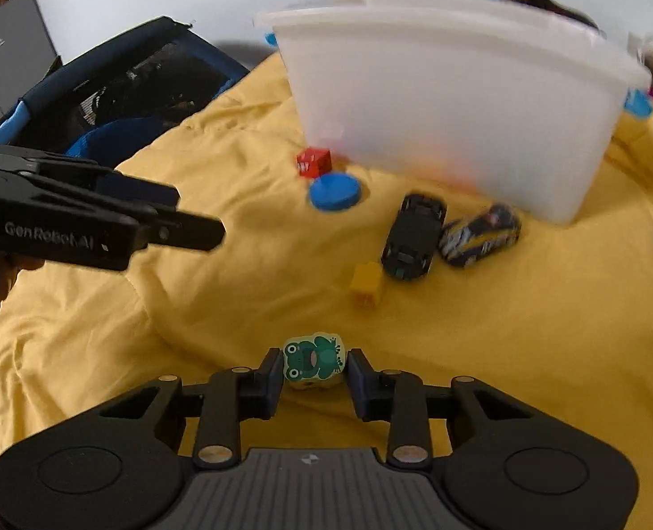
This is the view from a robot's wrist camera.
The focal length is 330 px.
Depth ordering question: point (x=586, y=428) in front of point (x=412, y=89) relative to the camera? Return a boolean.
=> True
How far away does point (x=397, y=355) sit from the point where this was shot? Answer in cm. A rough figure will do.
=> 16 centimeters.
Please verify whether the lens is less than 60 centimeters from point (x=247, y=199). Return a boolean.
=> True
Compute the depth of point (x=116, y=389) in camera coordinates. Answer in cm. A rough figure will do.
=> 16 centimeters.
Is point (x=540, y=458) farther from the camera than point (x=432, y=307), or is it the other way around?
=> Point (x=432, y=307).
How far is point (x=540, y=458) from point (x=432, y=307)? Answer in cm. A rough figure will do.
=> 13 centimeters.
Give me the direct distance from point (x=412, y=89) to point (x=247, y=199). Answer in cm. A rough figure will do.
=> 15 centimeters.
